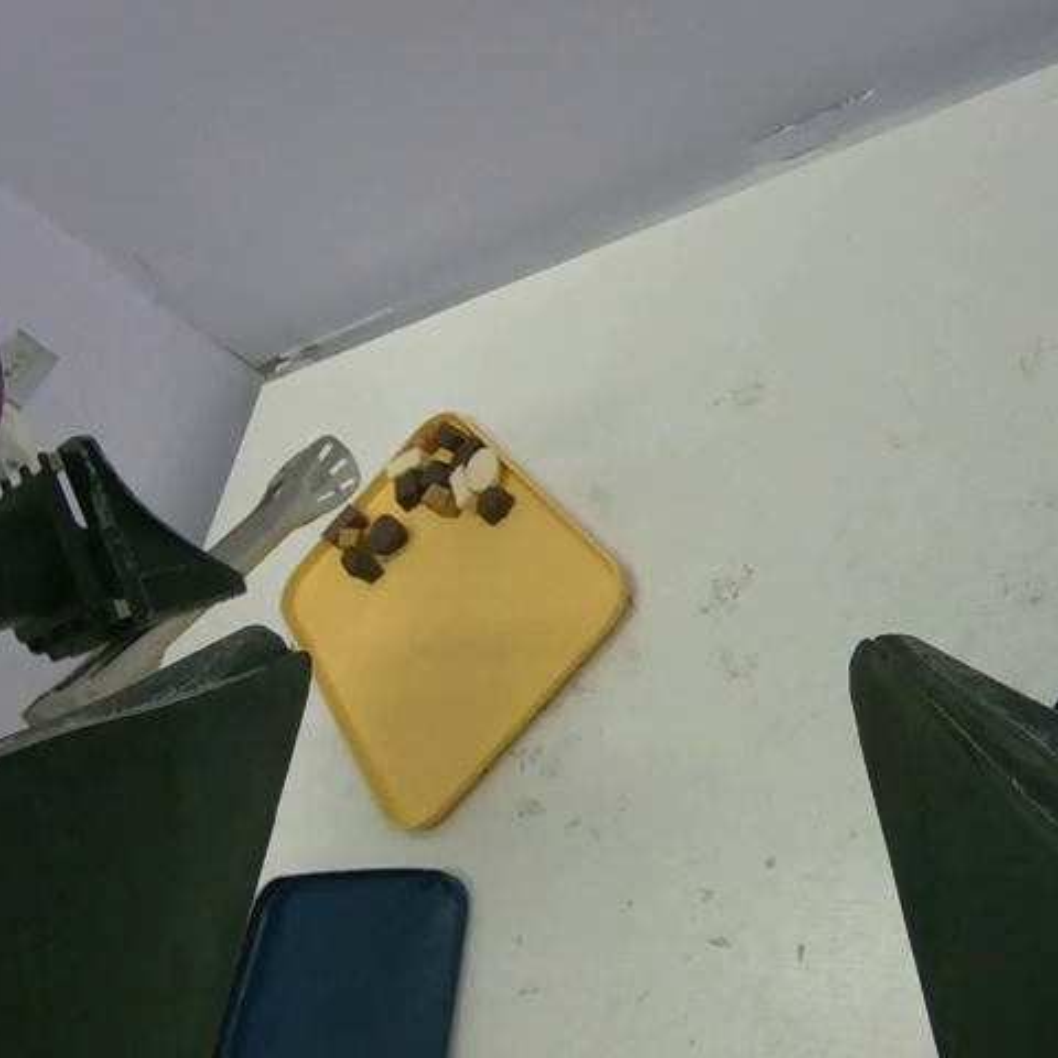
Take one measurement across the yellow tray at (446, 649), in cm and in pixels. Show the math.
Actual span ~ 22.4 cm
Edges: (338, 726), (544, 497)
Span in pixels = sqrt((544 - 338)**2 + (726 - 497)**2) = 308 px
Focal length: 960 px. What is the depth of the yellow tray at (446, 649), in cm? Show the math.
Depth = focal length * actual span / span in pixels = 960 * 22.4 / 308 = 69.8 cm
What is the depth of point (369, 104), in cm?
77.7
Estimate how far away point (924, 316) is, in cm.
58.1
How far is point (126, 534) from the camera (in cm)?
48.4
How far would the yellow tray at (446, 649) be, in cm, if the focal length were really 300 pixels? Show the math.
Depth = focal length * actual span / span in pixels = 300 * 22.4 / 308 = 21.8 cm
